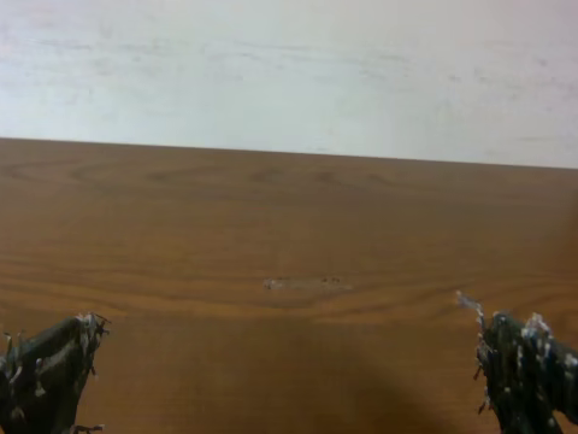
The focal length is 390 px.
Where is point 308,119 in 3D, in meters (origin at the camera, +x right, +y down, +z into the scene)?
(0.029, -0.146, 0.588)

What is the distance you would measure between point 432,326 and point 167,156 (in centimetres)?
42.4

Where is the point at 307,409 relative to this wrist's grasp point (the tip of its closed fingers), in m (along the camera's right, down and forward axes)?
(0.015, 0.092, 0.162)

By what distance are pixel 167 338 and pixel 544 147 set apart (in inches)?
25.09

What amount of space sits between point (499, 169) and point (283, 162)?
1.131 ft

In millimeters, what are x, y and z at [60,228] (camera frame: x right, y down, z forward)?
(-239, 12, 401)

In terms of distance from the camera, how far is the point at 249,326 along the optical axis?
31.3cm

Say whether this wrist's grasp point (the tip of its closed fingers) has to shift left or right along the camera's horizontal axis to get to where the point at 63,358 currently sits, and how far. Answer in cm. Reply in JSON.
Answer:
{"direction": "left", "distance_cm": 4.5}

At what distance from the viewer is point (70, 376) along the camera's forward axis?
0.277ft

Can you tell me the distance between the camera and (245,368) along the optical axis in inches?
11.01

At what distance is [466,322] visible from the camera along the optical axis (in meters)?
0.34

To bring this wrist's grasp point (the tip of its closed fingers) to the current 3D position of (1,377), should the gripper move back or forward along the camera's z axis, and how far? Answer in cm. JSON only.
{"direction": "back", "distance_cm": 2.8}

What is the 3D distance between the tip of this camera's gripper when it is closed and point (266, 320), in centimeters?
23.2

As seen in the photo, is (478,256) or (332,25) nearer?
(478,256)

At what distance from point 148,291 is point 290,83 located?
0.36 meters

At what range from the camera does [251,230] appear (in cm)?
42.5

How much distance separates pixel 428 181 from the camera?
57.0 centimetres

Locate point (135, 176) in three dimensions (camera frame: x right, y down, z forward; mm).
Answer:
(-202, -53, 508)

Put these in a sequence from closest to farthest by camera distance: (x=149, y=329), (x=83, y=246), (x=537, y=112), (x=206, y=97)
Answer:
(x=149, y=329)
(x=83, y=246)
(x=206, y=97)
(x=537, y=112)

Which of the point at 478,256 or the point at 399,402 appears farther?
the point at 478,256

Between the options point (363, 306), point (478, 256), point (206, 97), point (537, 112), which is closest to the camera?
point (363, 306)

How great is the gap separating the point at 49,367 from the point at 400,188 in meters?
0.51

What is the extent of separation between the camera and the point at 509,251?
43.5cm

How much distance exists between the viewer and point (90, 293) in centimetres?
32.7

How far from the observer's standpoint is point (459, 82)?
57.1 cm

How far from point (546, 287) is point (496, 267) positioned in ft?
0.15
